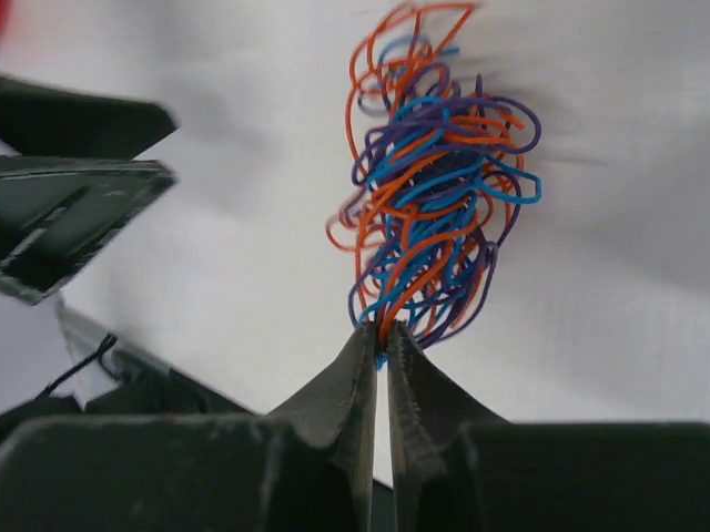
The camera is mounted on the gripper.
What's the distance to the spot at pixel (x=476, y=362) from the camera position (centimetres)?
22.6 cm
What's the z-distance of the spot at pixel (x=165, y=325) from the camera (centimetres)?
46.0 cm
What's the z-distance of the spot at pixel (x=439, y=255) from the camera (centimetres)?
15.6 cm
